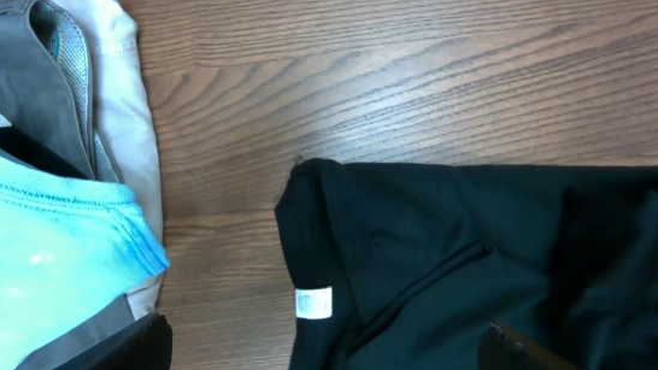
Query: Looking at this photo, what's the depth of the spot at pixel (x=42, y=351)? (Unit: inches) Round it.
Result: 11 in
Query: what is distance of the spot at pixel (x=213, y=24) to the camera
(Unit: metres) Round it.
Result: 0.33 m
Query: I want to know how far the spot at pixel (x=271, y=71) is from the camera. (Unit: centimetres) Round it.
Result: 34 cm
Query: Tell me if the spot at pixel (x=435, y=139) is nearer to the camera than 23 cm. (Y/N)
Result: N
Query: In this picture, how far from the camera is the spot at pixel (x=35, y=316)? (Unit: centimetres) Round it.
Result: 23 cm
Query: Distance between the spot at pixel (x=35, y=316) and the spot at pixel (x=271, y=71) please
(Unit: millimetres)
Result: 241 mm
